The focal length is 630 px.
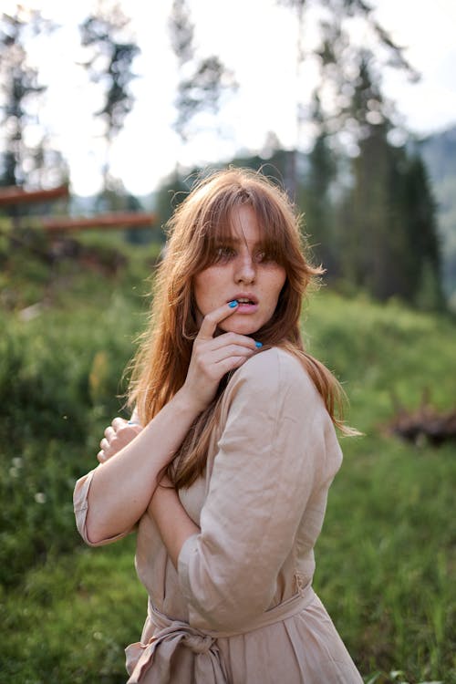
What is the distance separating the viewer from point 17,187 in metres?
16.8

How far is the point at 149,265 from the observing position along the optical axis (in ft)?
55.5

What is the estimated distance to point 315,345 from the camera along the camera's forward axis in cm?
1246

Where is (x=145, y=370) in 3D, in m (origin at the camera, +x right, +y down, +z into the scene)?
(-0.26, 0.09, 2.01)

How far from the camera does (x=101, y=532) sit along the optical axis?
161 cm

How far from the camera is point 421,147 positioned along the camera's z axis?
38188mm

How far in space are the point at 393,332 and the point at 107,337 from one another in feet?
36.6

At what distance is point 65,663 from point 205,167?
8.77ft

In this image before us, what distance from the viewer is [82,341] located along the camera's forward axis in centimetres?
761

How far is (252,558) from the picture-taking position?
1.34 meters

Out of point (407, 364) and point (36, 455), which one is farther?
point (407, 364)

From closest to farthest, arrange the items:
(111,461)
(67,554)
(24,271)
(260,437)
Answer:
(260,437)
(111,461)
(67,554)
(24,271)

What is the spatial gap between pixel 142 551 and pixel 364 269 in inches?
1402

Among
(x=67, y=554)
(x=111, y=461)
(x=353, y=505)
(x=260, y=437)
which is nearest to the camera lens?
(x=260, y=437)

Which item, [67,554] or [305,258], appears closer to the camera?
[305,258]

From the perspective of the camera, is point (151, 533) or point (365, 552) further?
point (365, 552)

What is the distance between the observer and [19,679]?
3.14 metres

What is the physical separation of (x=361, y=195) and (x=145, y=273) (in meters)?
19.8

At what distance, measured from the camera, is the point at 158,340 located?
1894 millimetres

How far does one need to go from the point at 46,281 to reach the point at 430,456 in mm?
7933

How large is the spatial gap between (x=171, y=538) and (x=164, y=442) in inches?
9.1

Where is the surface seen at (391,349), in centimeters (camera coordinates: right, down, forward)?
(395, 19, 1518)

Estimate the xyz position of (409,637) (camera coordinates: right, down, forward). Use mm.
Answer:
(1070, 1735, 3699)
